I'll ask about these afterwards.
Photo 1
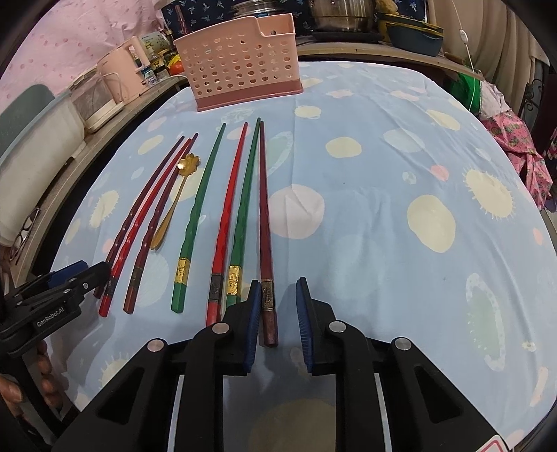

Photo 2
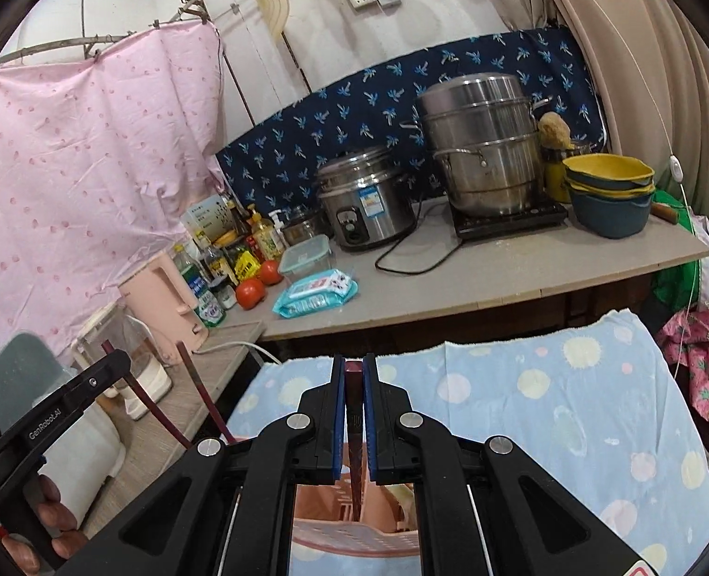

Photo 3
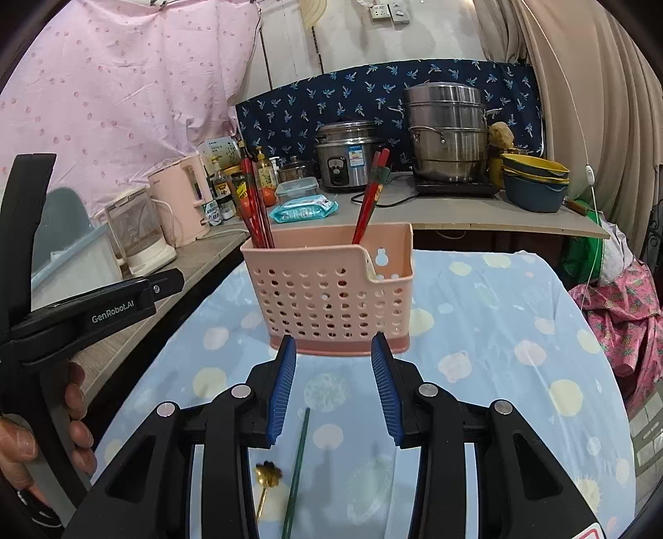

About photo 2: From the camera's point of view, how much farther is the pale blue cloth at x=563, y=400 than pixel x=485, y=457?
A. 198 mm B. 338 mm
A.
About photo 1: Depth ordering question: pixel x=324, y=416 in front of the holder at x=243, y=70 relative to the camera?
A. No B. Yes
B.
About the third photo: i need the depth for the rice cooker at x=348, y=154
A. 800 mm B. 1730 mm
A.
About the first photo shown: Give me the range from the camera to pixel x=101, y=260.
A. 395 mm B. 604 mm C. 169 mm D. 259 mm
C.
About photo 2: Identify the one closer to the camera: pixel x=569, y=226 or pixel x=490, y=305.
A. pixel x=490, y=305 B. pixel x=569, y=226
A.
